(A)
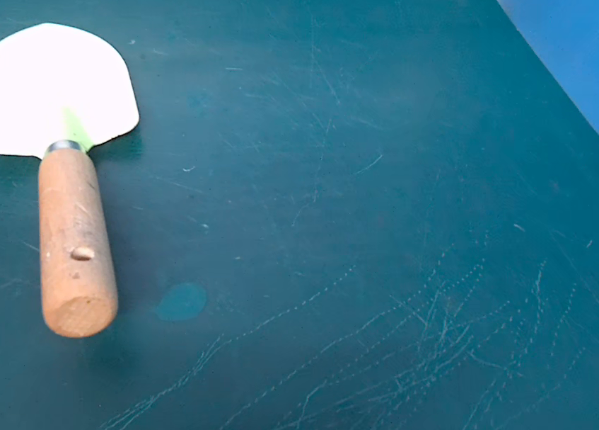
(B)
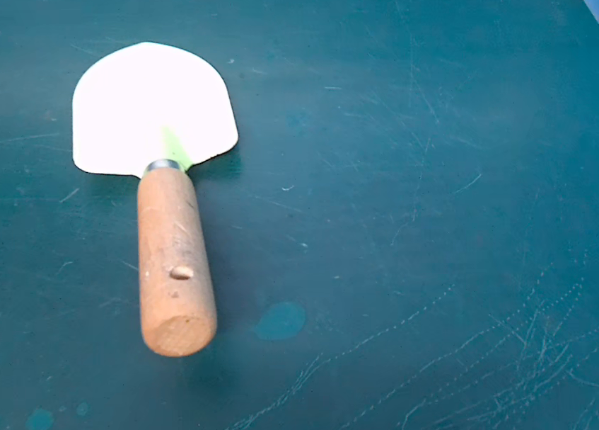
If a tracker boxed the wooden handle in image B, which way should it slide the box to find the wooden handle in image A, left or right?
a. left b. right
a.
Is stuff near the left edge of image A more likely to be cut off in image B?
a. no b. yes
a.
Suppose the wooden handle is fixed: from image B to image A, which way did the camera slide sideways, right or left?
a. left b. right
b.
